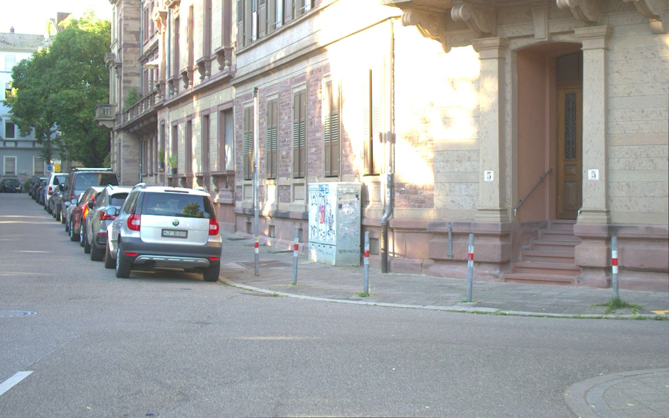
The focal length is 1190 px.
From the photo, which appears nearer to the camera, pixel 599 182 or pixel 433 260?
pixel 599 182

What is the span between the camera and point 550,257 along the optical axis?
19.5m

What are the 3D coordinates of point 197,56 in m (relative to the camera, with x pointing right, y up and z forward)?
(-4.85, 5.28, 42.85)

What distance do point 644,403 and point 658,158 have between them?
10.5m

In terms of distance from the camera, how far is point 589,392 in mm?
8423

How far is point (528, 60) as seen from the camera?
19736mm

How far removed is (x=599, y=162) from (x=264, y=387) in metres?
11.4

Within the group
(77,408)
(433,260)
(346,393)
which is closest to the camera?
(77,408)

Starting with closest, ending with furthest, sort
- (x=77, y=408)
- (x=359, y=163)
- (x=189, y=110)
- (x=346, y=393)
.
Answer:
1. (x=77, y=408)
2. (x=346, y=393)
3. (x=359, y=163)
4. (x=189, y=110)

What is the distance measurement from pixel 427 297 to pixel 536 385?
7370mm

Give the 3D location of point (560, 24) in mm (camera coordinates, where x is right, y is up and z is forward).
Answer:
(3641, 2862, 19031)

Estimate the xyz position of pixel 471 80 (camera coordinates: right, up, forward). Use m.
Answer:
(2.36, 2.09, 20.29)

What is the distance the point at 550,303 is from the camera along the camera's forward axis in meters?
15.7

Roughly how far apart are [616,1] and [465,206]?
4.28 m

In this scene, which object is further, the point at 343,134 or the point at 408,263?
the point at 343,134

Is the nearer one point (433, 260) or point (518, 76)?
point (518, 76)

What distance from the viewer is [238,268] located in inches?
817

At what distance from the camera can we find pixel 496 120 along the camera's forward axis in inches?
780

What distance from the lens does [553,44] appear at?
66.9ft

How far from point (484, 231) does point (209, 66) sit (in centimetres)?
2621

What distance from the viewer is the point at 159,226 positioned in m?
20.3

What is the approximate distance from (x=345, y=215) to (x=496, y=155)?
421cm

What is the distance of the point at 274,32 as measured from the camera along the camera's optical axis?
3190cm
